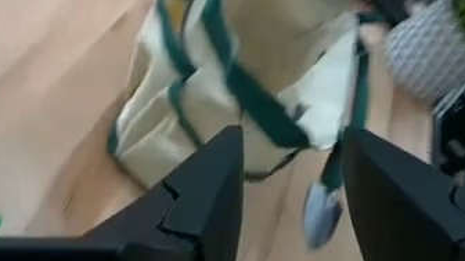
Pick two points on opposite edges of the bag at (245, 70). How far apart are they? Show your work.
Physical size ≈ 18.3 cm
Edge pixels: (137, 41), (366, 103)
Apparent size = √((366 − 137)² + (103 − 41)²) = 237 px
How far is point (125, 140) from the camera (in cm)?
32.2
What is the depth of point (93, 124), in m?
0.35
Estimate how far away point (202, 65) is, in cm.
27.4
